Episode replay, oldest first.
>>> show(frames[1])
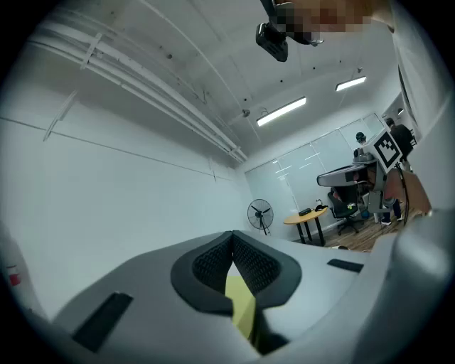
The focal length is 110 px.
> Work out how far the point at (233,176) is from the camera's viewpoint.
Around 10.3 feet.
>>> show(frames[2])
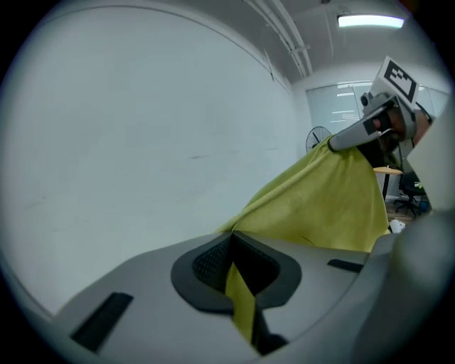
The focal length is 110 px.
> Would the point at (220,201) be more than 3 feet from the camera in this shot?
No.
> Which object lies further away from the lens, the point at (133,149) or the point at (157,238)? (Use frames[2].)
I think the point at (157,238).
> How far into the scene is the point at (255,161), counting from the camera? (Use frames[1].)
Approximately 10.2 feet.
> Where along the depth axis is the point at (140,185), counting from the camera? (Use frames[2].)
1.1 feet.
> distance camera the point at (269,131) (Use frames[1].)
That's 9.8 feet.
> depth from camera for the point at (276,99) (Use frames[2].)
It's about 3.6 feet away.
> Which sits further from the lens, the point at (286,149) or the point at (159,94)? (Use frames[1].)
The point at (286,149) is the more distant one.
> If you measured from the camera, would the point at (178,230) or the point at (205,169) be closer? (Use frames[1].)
It looks like the point at (178,230) is nearer.
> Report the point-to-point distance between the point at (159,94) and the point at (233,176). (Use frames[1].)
It comes to 8.4 feet.
